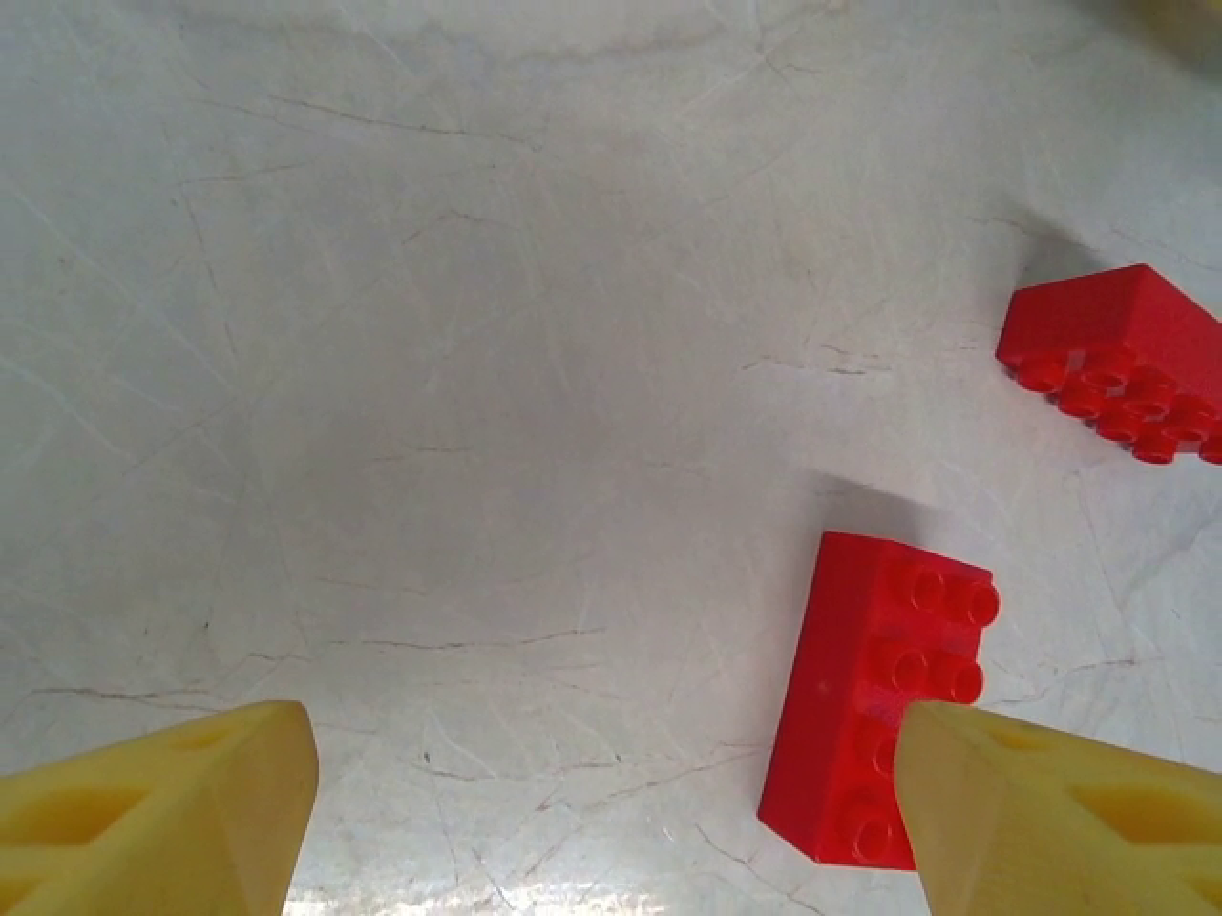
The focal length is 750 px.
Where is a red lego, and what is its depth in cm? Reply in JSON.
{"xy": [898, 611], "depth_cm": 14.8}
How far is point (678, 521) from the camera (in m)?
0.15
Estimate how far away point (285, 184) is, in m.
0.12
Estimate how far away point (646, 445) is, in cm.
14.7
